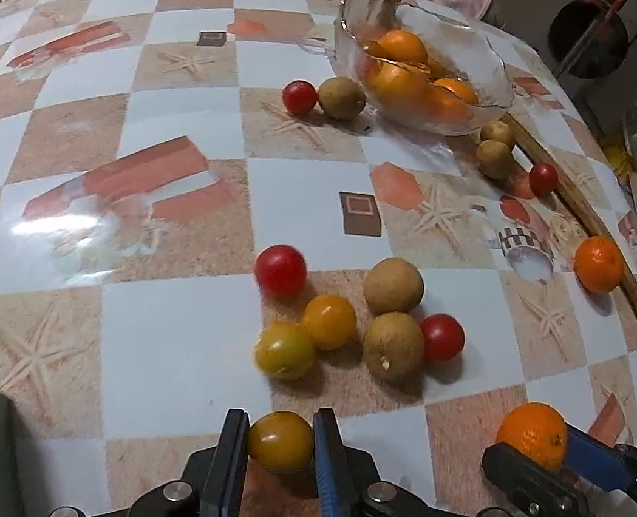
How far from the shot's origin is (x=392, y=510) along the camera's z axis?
66 millimetres

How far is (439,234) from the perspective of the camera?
19.5cm

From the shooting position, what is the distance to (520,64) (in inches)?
14.05

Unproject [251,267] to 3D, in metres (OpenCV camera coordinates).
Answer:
(-0.028, 0.004, 0.158)

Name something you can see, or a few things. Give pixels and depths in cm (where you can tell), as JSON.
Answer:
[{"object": "glass bowl", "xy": [490, 102]}, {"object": "brown fruit", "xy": [340, 97], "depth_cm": 19.9}, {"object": "yellow tomato", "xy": [280, 442], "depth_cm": 10.6}, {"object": "checkered worktop", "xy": [168, 346], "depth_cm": 13.4}, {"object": "red tomato", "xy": [543, 177], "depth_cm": 23.0}]

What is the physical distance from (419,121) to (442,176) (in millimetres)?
37

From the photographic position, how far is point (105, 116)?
17.9 centimetres

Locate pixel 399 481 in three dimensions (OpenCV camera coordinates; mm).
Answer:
(35, 89, 131)

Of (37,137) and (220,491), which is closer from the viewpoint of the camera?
(220,491)

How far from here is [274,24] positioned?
262 mm

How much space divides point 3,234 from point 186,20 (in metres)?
0.215

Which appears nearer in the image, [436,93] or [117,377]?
[117,377]

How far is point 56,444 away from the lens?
10.4 centimetres

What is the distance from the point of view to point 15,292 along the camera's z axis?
125 millimetres

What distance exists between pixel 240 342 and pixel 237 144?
10.5 centimetres

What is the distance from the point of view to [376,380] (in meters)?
0.149

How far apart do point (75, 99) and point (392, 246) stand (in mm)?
207

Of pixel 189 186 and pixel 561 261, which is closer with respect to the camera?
pixel 189 186
